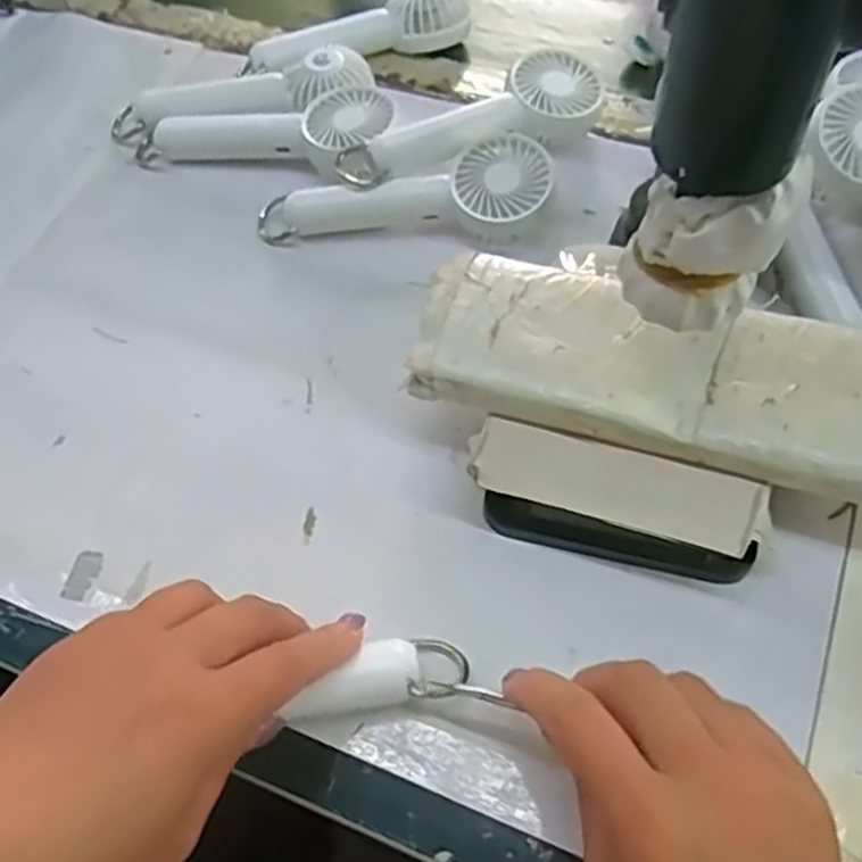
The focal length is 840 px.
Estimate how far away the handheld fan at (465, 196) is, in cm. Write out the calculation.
Edge pixels: (264, 241), (554, 162)
Real span ≈ 16.8 cm
Span in pixels = √((554 - 264)² + (241 - 162)²) = 301 px
Distance = focal length × real span / span in pixels = 840 × 16.8 / 301 = 46.9 cm
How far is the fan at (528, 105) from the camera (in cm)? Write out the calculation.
Edge pixels: (337, 154), (604, 95)
Real span ≈ 15.7 cm
Span in pixels = √((604 - 337)² + (154 - 95)²) = 273 px
Distance = focal length × real span / span in pixels = 840 × 15.7 / 273 = 48.3 cm
